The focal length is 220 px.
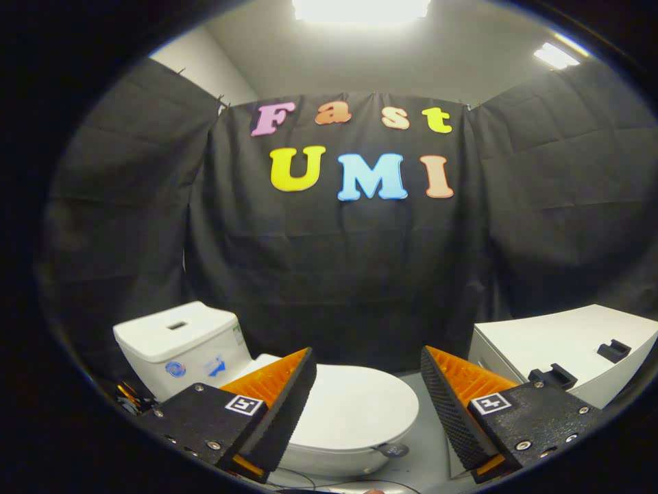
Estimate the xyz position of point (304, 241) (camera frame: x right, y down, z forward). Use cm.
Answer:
(-12.2, -3.0, 111.4)

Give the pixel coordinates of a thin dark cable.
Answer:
[314,486]

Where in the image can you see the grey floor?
[432,446]

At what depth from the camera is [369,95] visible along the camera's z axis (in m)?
1.227

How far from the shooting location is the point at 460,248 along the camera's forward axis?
103.8 cm

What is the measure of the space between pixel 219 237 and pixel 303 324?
710mm

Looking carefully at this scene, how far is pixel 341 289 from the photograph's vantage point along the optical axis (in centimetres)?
106.7

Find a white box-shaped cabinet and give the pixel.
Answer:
(573, 343)

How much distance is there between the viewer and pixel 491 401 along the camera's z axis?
49 millimetres

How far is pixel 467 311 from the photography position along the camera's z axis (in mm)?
981

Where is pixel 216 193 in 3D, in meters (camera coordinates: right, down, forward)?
(-0.675, -0.355, 1.179)

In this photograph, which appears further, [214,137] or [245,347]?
[214,137]

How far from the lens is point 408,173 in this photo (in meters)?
1.104

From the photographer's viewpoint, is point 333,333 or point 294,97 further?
point 294,97

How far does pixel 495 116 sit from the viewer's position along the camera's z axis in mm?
882

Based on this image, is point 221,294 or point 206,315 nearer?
point 206,315

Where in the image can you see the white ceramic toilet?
(340, 439)

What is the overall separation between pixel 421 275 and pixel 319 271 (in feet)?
1.658

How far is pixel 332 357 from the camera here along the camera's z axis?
104.0 centimetres

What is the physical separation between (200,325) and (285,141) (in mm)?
1211

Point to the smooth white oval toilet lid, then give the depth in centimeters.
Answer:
(357, 408), 32.7 centimeters

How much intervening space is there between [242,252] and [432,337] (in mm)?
1135
